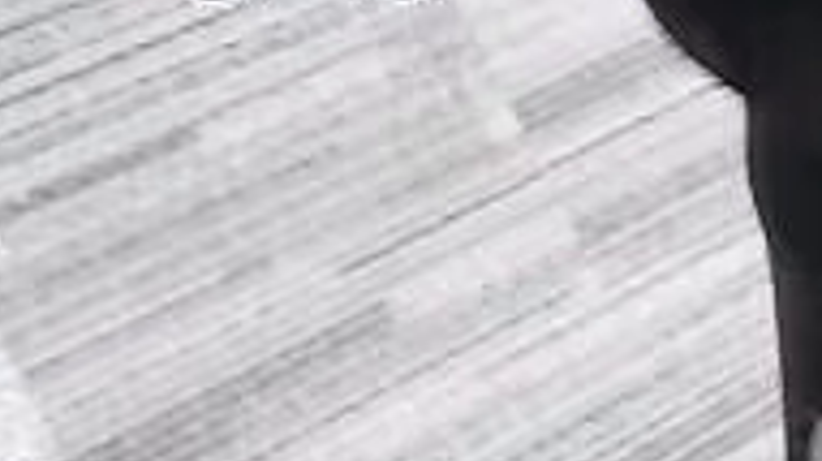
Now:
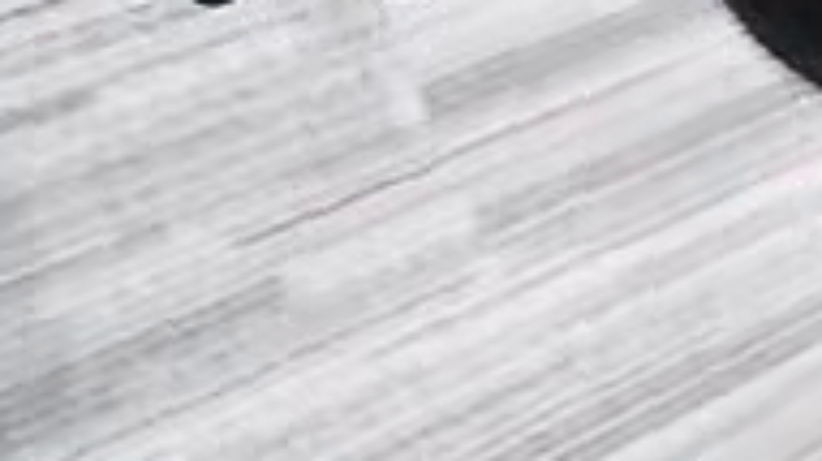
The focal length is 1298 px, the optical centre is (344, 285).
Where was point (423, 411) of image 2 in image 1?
[533, 426]
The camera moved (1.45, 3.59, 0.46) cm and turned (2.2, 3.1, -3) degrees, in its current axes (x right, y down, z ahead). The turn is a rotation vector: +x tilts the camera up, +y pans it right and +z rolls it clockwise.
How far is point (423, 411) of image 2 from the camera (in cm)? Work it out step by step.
In image 1: (533, 426)
Lens distortion: small
With the camera's turn undone = (533, 426) rotated by (-2.2, -3.1, 3) degrees = (454, 483)
Shift in y = 483 − 411 = 72 px
Pixels from centre = 483 − 285 = 198 px
Depth = (focal length × move down − pixels from centre × move ahead) ÷ shift = (1298 × 3.59 − 198 × 0.46) ÷ 72 = (4659.82 − 91.08) ÷ 72 = 4568.74 ÷ 72 = 63.5 cm
